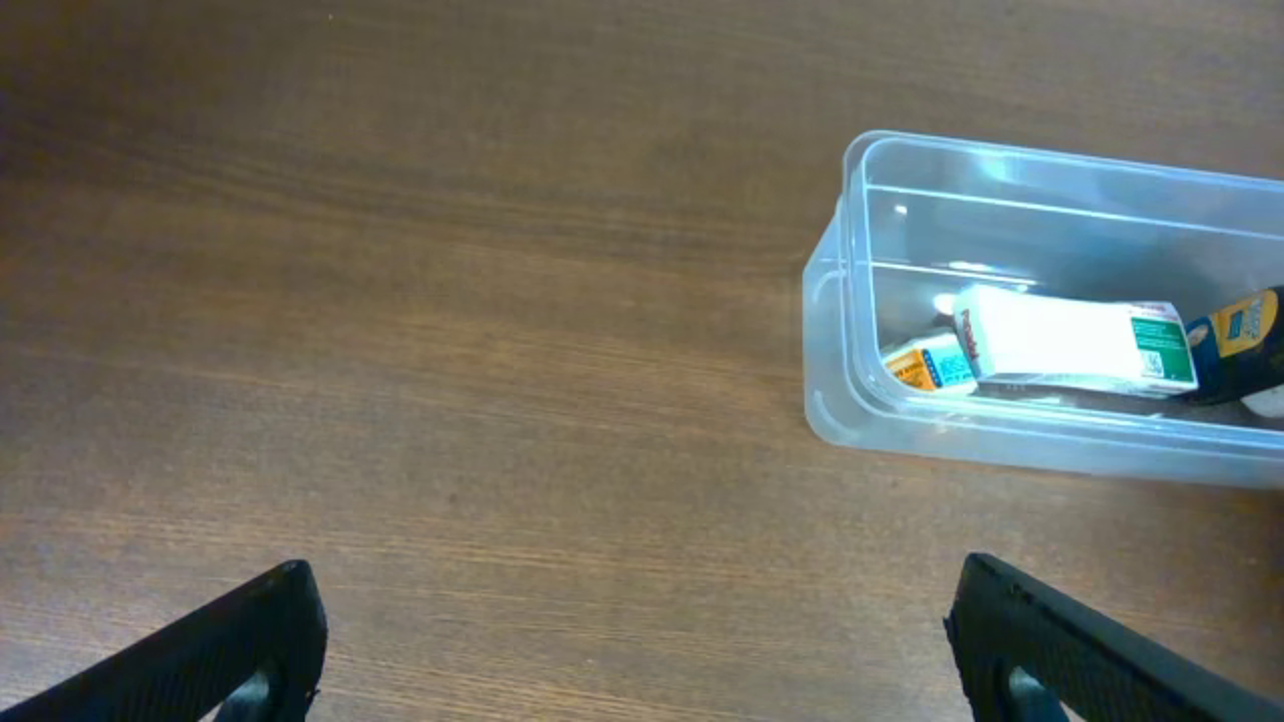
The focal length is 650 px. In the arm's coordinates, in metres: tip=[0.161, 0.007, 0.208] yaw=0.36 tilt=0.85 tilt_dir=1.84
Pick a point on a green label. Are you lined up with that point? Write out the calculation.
Green label: pixel (1160, 337)
Going straight down, the gripper lands at: (590, 618)
Gap right in the image ~ 0.304 m
Gap up in the image ~ 0.145 m
Image right, in the arm's axes = (cos(yaw), sin(yaw)) = (cos(0.36), sin(0.36)) = (0.936, 0.352)
Image up, in the arm's axes = (-sin(yaw), cos(yaw)) = (-0.352, 0.936)
Move = gap right * image right + gap up * image up = 0.304 * (0.936, 0.352) + 0.145 * (-0.352, 0.936) = (0.234, 0.243) m
Goal = tip + move = (0.161, 0.007) + (0.234, 0.243) = (0.395, 0.250) m
Length of the move = sqrt(0.234**2 + 0.243**2) = 0.337 m
Lined up (within 0.02 m)? 0.337 >= 0.02, so no
